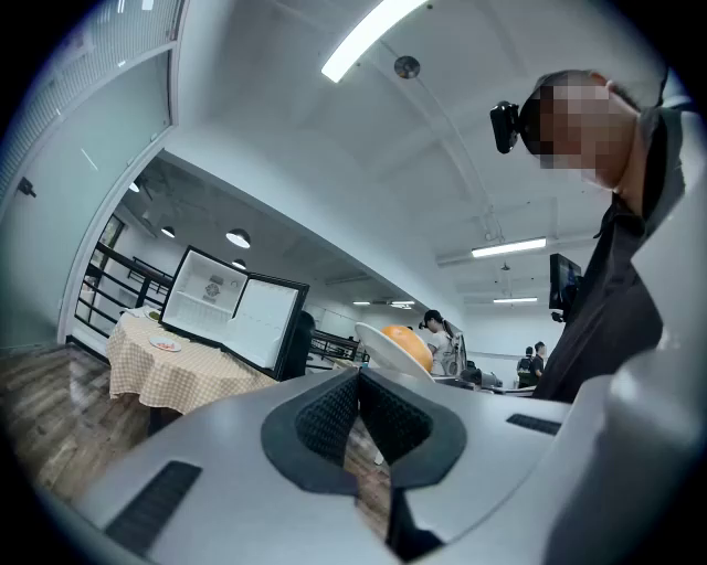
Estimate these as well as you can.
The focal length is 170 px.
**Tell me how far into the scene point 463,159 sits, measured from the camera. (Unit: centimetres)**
From the lens, point 463,159 is about 183.9 centimetres away.

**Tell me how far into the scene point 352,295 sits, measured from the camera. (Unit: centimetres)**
From the lens, point 352,295 is about 567.6 centimetres away.

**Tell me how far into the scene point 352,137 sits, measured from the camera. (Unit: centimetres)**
From the lens, point 352,137 is about 206.4 centimetres away.

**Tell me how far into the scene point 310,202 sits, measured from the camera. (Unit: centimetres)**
From the lens, point 310,202 is about 206.3 centimetres away.

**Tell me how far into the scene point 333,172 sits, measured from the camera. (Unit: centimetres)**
From the lens, point 333,172 is about 226.6 centimetres away.

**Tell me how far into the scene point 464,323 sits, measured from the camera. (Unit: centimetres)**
From the lens, point 464,323 is about 488.4 centimetres away.

